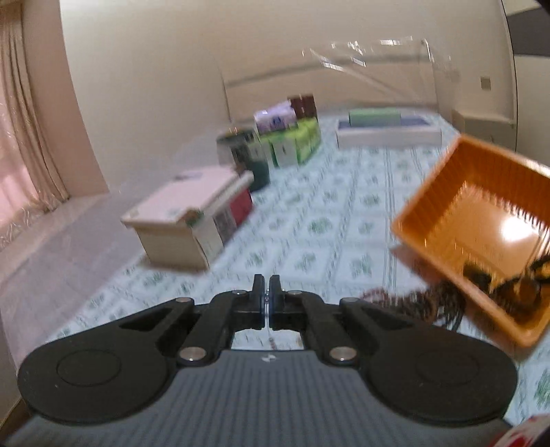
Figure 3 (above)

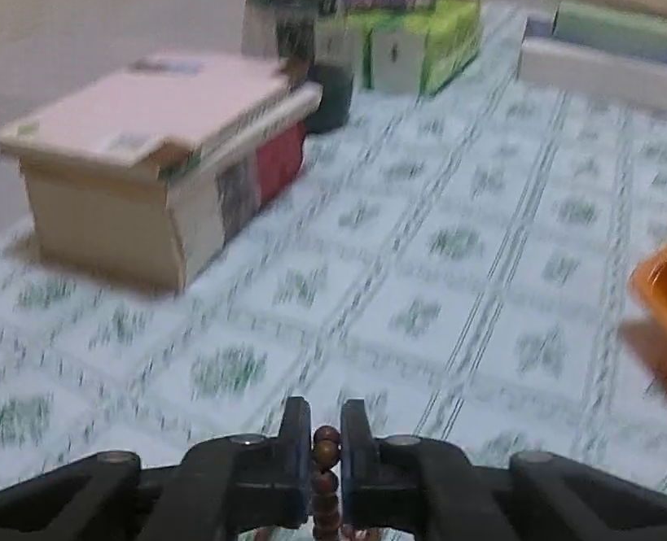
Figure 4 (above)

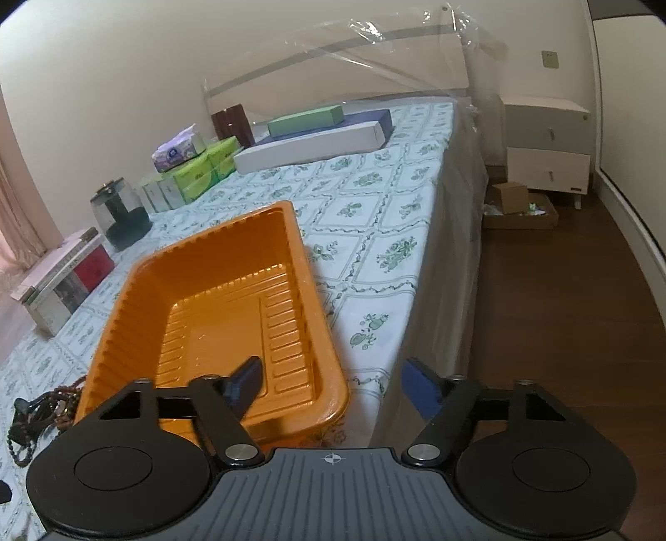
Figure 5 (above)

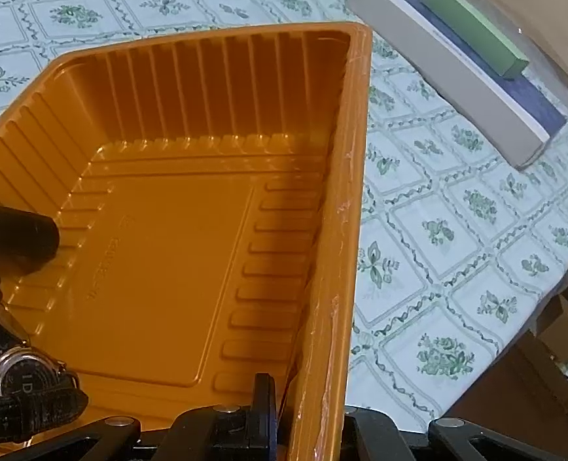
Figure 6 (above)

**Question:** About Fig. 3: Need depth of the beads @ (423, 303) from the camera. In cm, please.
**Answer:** The beads @ (423, 303) lie at roughly 24.9cm from the camera.

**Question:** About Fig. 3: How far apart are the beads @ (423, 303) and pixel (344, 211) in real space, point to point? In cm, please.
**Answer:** The beads @ (423, 303) and pixel (344, 211) are 26.2cm apart.

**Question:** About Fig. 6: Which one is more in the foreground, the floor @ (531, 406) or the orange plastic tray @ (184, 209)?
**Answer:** Of the floor @ (531, 406) and the orange plastic tray @ (184, 209), the one in front from the camera's view is the orange plastic tray.

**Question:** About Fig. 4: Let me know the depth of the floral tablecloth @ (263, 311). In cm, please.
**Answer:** The floral tablecloth @ (263, 311) sits 41.3cm from the camera.

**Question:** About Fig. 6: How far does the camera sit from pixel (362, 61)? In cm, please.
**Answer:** The picture puts pixel (362, 61) at a depth of 21.8cm.

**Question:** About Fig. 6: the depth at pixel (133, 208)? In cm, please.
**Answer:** From where the picture was taken, pixel (133, 208) is about 26.8cm away.

